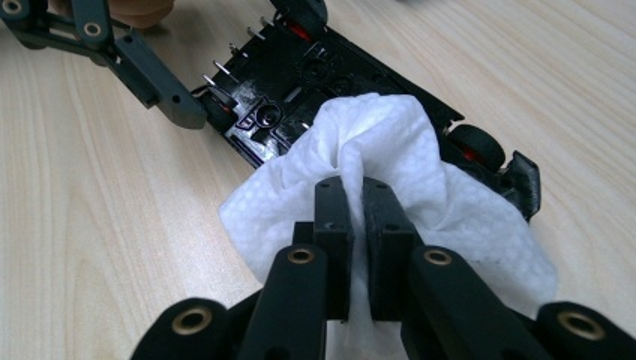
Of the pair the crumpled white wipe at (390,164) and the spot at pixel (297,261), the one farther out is the crumpled white wipe at (390,164).
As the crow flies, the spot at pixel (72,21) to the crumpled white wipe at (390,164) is 12.4 cm.
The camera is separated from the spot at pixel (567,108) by 15.7 cm.
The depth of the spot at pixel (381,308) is 7.4 cm.
